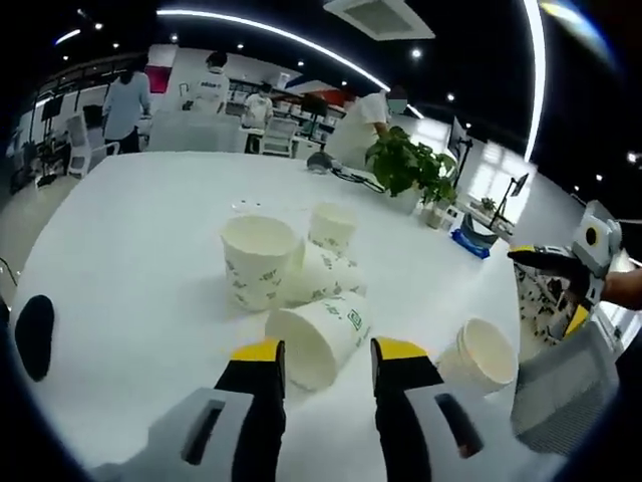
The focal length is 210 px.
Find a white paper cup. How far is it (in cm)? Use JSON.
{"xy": [333, 225], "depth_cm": 27.8}
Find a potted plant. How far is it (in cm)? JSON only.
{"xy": [406, 168], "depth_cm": 66.2}
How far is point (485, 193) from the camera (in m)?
4.25
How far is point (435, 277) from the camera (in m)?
0.40
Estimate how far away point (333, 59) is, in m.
3.76
